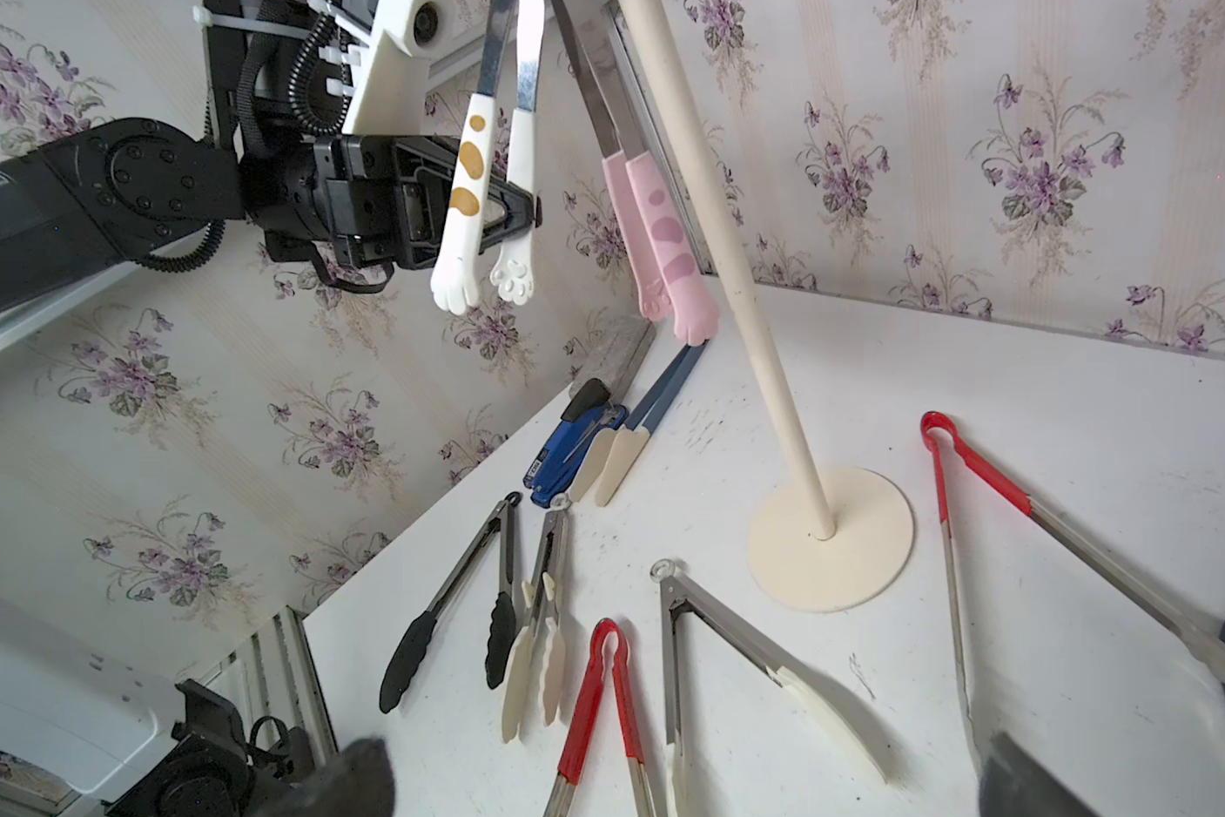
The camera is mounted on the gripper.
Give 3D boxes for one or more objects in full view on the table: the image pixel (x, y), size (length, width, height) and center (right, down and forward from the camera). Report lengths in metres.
- metal tongs beige tips: [542, 593]; [0.247, 0.050, 0.031]; [-0.057, 0.164, 0.557] m

